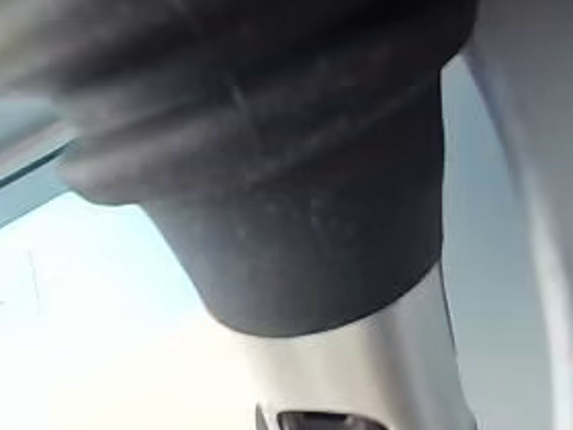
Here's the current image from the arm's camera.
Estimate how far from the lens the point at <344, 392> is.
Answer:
7.4 centimetres
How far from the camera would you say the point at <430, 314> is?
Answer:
7.3 centimetres
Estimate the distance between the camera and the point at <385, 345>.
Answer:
7.1 centimetres
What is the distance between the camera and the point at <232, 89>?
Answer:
5.5 centimetres
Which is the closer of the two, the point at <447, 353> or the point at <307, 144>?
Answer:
The point at <307, 144>
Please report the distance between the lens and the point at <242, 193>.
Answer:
6.1 centimetres
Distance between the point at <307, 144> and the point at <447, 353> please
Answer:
3.6 centimetres
